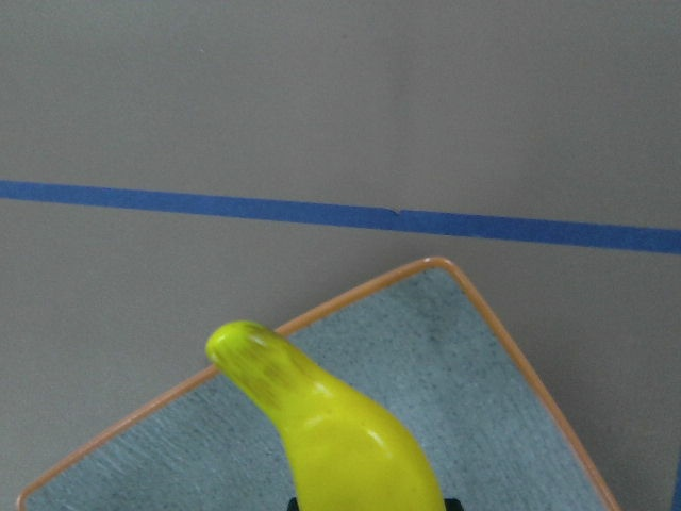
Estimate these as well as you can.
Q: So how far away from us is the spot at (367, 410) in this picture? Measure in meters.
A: 0.130
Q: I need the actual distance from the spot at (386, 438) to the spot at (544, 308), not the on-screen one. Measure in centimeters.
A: 11.4
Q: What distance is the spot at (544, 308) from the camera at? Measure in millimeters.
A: 209
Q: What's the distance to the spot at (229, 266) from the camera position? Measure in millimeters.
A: 241
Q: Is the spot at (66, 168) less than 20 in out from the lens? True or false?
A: True
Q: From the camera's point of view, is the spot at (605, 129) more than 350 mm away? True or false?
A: False
